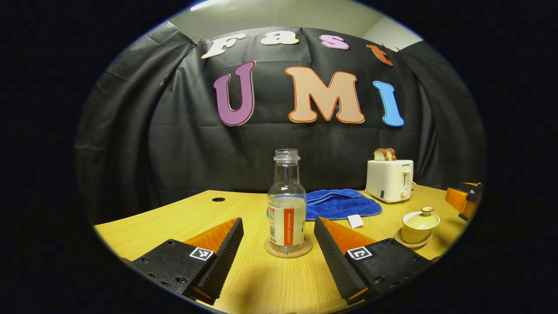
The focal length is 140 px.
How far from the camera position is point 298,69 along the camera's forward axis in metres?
0.518

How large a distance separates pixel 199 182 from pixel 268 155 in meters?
0.368

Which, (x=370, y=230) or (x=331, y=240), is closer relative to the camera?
(x=331, y=240)

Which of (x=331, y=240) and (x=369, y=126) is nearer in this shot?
(x=331, y=240)

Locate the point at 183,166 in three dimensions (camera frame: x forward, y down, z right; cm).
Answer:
(57.1, 3.7, -46.8)

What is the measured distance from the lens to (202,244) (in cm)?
7.7

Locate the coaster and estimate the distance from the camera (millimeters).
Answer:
[289, 254], 173 millimeters

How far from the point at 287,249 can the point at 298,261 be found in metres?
0.032

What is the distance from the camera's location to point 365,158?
1.724 feet

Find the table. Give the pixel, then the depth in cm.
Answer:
(174,218), 26.1 cm

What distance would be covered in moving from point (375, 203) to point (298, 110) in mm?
473

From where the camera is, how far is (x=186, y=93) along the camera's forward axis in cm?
56.4

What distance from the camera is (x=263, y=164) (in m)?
0.569

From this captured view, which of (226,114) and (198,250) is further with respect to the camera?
(226,114)

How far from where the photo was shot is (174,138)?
563mm

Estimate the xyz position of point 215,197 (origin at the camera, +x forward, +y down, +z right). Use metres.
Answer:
(0.498, 0.168, -0.251)

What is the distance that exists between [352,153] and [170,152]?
869 mm

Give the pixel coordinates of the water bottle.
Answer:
[286, 203]

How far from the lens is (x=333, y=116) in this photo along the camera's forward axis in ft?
1.728

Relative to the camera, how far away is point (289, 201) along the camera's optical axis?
0.581 feet

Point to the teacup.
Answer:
[419,224]
